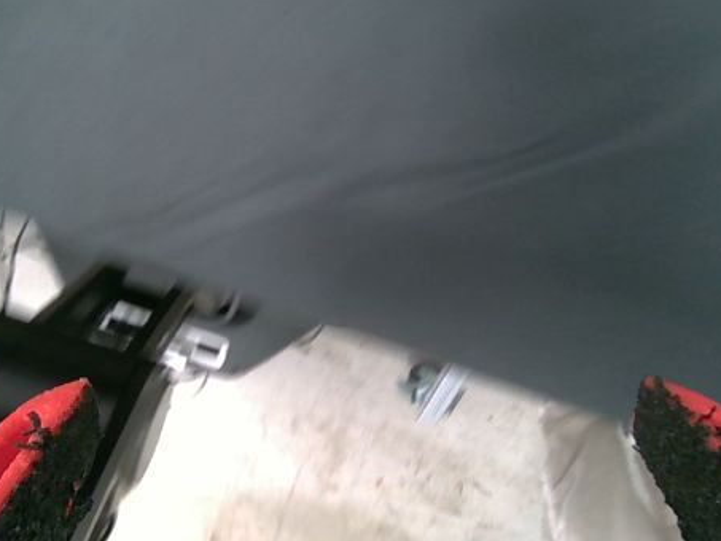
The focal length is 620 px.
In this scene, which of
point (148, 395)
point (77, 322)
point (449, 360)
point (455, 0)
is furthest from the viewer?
point (77, 322)

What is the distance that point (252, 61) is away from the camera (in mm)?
171

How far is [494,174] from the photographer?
0.185 metres

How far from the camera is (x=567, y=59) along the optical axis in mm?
165

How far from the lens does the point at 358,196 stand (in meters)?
0.194

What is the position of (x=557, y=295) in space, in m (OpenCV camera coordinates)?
(0.065, 0.008, 0.208)

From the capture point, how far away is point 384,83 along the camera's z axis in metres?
0.173

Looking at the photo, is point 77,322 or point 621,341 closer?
point 621,341

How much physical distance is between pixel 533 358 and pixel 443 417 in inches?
54.24

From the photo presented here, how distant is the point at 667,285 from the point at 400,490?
1.675 meters

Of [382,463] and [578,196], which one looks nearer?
[578,196]

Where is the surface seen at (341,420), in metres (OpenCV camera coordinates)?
(-0.052, 0.396, 1.627)

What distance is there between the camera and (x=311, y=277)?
8.37 inches

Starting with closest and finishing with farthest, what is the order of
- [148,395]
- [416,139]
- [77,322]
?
[416,139], [148,395], [77,322]

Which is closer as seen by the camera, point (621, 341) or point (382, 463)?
point (621, 341)

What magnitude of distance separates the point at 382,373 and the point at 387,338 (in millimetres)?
1314

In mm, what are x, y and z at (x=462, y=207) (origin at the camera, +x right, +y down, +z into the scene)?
(31, -19, 192)

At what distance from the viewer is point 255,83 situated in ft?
0.575

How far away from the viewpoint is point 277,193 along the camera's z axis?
0.195m

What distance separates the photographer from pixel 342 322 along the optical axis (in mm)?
222

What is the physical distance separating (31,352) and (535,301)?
0.444 m

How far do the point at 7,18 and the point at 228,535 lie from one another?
2.048 m

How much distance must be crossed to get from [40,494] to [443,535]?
1.954m
